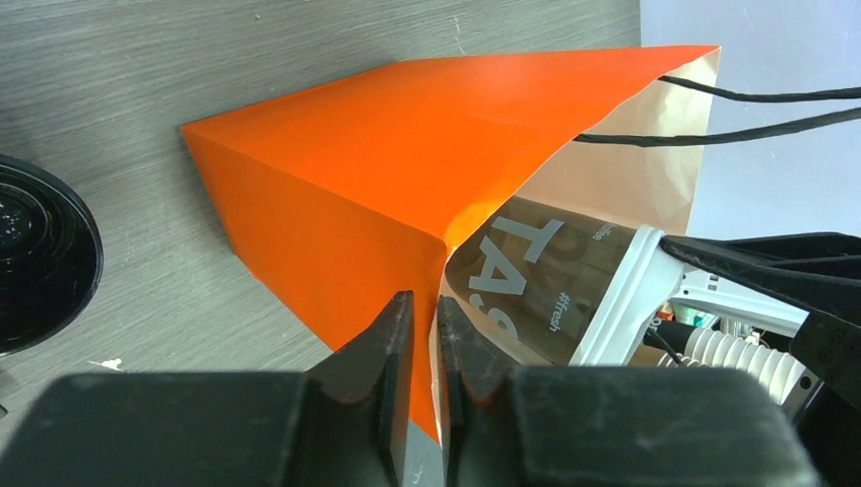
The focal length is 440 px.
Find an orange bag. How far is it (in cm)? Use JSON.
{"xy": [359, 169], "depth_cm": 18.2}
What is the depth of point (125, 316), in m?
0.320
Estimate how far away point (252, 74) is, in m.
0.340
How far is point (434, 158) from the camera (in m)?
0.177
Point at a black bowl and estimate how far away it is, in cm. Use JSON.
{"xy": [52, 258], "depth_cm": 25.4}
